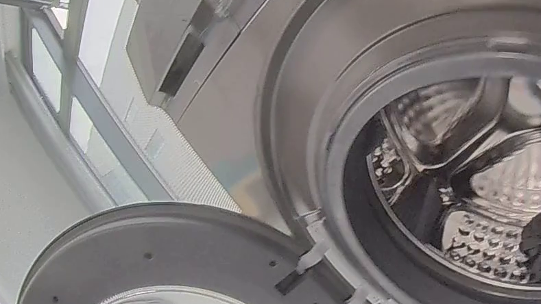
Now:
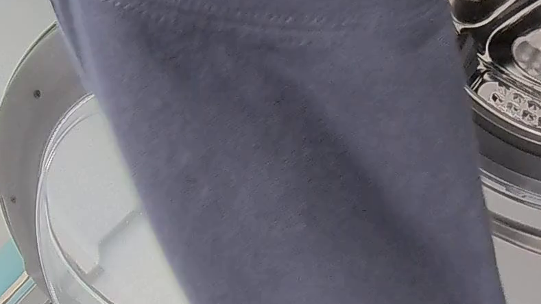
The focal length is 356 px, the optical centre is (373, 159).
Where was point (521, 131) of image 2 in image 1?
[484, 285]
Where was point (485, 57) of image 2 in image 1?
[448, 191]
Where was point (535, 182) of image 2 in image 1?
out of view
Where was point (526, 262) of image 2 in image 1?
out of view
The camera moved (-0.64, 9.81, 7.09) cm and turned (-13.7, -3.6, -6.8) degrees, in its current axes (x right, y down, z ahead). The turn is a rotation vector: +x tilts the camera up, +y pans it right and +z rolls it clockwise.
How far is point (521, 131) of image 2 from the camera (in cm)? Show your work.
Match in image 1: (484, 285)
Lens distortion: too large to triangulate
Depth ≈ 35.8 cm
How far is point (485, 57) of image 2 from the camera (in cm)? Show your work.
Match in image 1: (448, 191)
Lens distortion: too large to triangulate
Depth ≈ 57.8 cm
